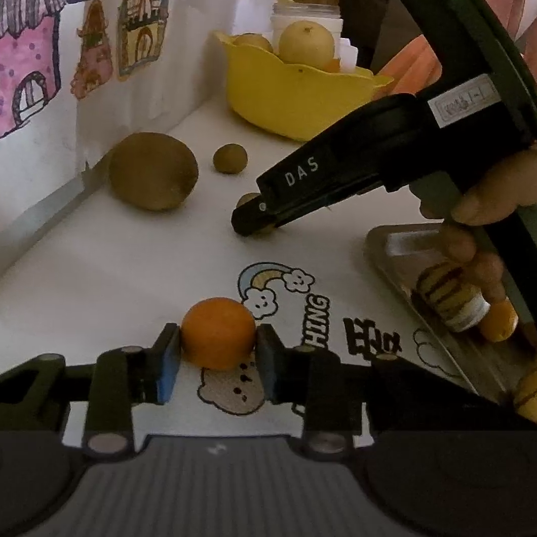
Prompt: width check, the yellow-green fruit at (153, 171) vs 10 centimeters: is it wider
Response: No

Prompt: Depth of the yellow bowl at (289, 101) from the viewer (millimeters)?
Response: 365 millimeters

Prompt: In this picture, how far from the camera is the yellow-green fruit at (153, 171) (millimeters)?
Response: 235 millimeters

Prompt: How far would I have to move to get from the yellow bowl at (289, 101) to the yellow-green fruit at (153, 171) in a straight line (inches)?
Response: 7.9 inches

